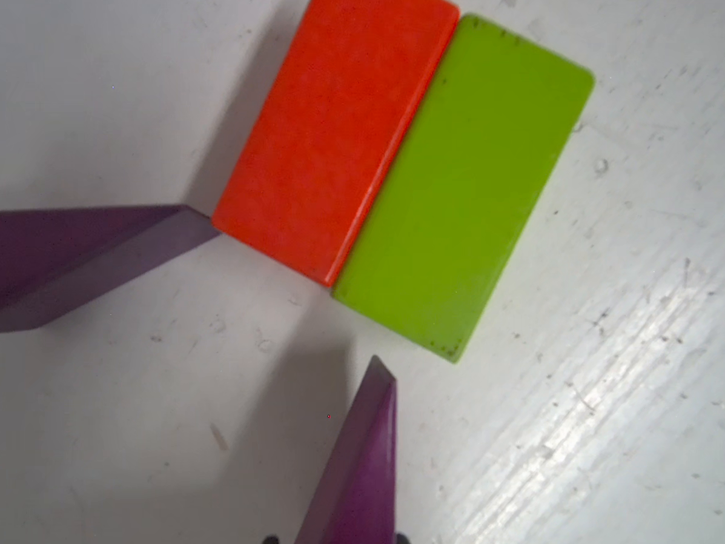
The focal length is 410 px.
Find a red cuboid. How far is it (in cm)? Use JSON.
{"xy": [332, 122], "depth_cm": 8.4}
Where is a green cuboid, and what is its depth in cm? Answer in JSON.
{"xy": [466, 179], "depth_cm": 8.2}
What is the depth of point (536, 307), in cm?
11.0
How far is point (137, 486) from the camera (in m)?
0.120
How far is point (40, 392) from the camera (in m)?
0.121
